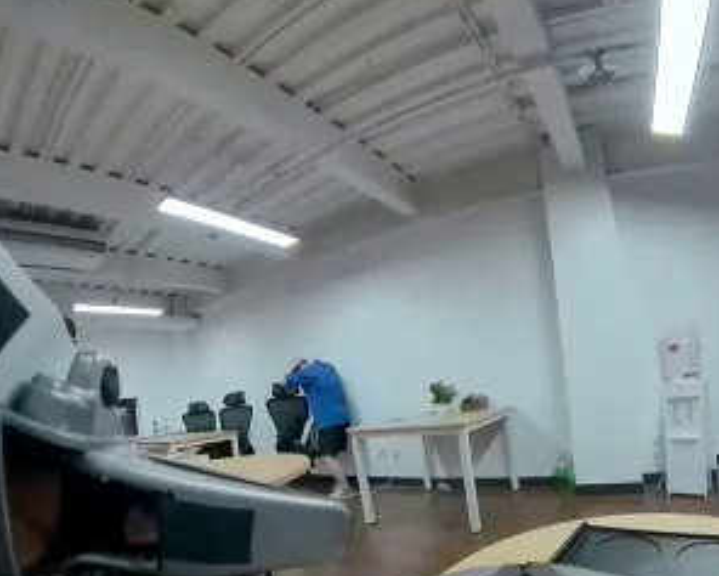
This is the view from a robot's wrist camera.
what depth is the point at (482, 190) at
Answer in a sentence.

The photo places the point at (482, 190) at a depth of 3.30 m.

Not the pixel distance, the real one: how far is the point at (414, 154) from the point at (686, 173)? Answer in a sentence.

The real-world distance between the point at (414, 154) and the point at (686, 173) is approximately 2.26 m.

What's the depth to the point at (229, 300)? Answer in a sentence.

The z-distance from the camera to the point at (229, 300) is 5.72 m.

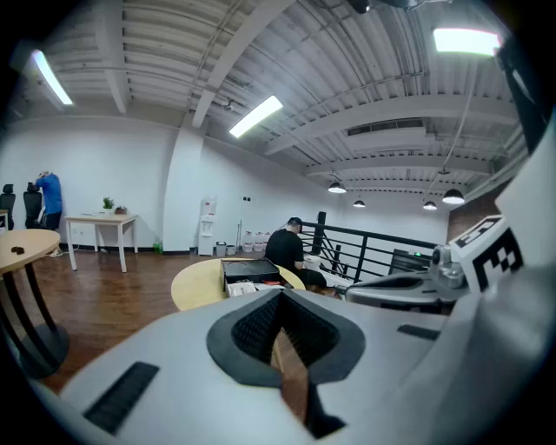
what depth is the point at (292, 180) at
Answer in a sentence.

The photo places the point at (292, 180) at a depth of 4.11 m.

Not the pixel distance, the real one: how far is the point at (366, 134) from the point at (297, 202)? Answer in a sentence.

The real-world distance between the point at (366, 134) and the point at (297, 202) is approximately 2.88 m.

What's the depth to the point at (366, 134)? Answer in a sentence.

The z-distance from the camera to the point at (366, 134) is 1.73 m.

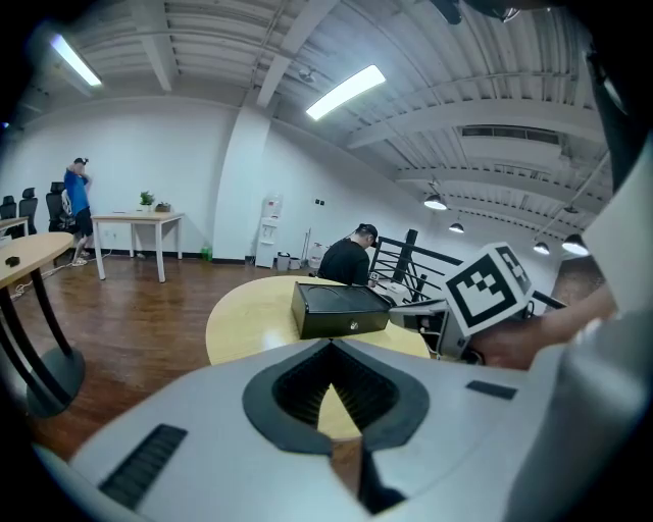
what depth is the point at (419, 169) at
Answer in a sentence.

The photo places the point at (419, 169) at a depth of 3.05 m.

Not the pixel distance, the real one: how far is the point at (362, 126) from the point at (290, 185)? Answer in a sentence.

The real-world distance between the point at (362, 126) and the point at (290, 185) is approximately 1.77 m.

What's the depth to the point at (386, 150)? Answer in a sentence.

The z-distance from the camera to the point at (386, 150) is 2.86 m.

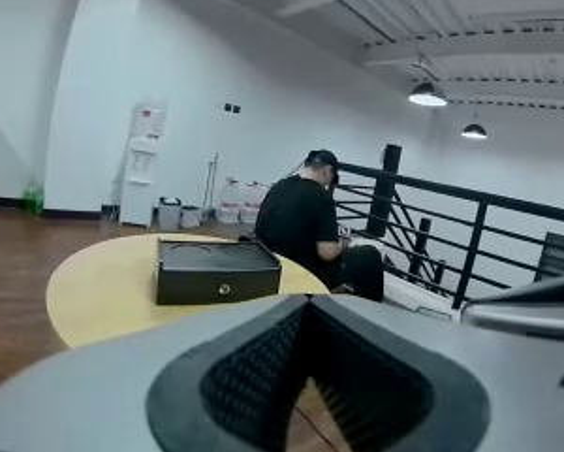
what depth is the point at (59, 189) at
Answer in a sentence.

The photo places the point at (59, 189) at a depth of 2.24 m.

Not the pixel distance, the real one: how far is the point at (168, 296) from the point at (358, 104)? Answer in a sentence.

The real-world distance between the point at (168, 296) and the point at (358, 104) is approximately 4.44 m.

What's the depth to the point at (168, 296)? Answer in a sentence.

The z-distance from the camera to the point at (168, 296) is 0.51 m.

